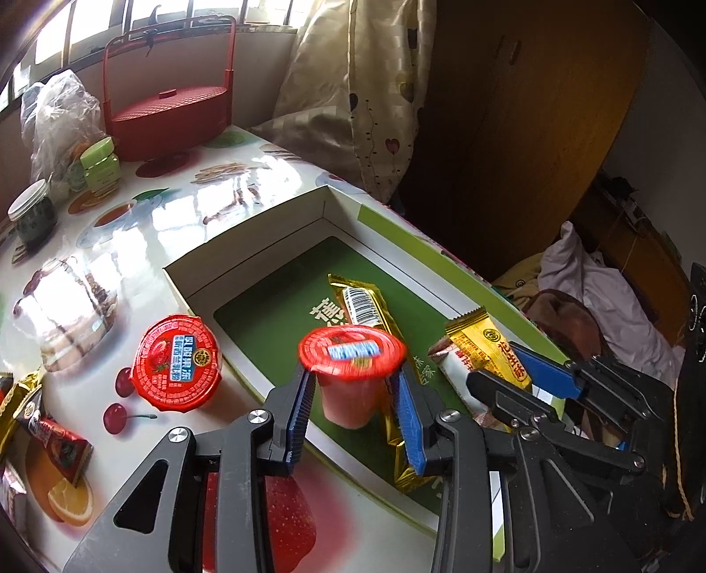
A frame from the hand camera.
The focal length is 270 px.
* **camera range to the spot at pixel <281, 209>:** 19.3 centimetres
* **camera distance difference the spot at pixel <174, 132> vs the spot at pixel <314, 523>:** 17.4 centimetres
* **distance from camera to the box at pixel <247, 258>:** 19.3 centimetres
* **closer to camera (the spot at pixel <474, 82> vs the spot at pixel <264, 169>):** the spot at pixel <264, 169>
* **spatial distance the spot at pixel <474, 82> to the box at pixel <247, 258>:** 83.9 centimetres
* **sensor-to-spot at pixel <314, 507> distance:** 10.6 centimetres
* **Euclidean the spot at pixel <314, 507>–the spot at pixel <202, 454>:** 7.8 centimetres
